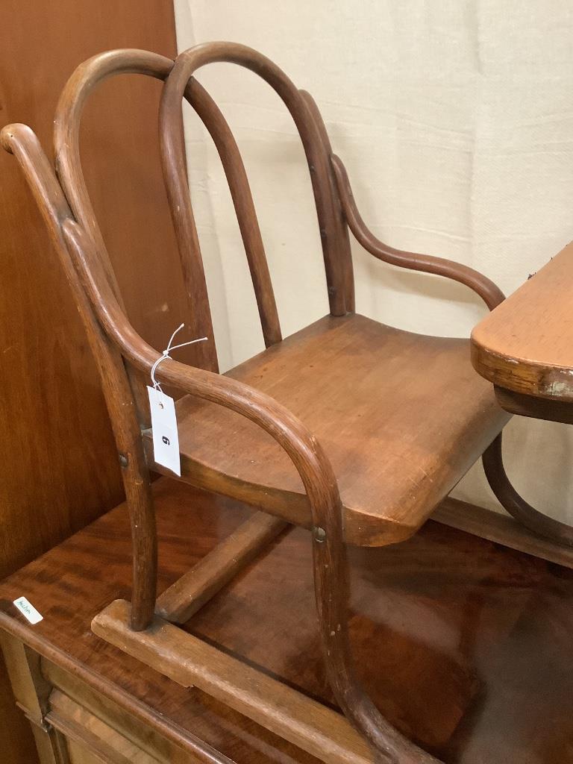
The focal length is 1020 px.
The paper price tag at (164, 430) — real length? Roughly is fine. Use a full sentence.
The overall length of the paper price tag at (164, 430) works out to 68 mm.
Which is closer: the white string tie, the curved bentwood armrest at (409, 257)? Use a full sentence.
Looking at the white string tie and the curved bentwood armrest at (409, 257), the camera sits closer to the white string tie.
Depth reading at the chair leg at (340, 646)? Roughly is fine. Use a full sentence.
From the look of it, the chair leg at (340, 646) is 745 mm from the camera.
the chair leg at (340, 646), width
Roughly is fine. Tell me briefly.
Edge to edge, the chair leg at (340, 646) spans 20 mm.
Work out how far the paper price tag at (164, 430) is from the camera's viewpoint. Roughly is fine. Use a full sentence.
The paper price tag at (164, 430) is at a depth of 780 mm.
